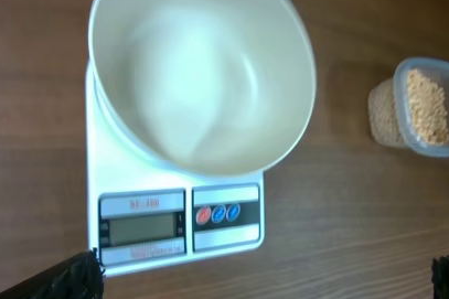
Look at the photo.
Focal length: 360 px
If the robot picked up the beans near (427,109), it would carry it to the bowl near (199,59) by moving it to the left in the frame.
The answer for where the bowl near (199,59) is vertically in the image relative to the beans near (427,109) is up.
With the beans near (427,109) as reference, camera depth of the bowl near (199,59): closer.
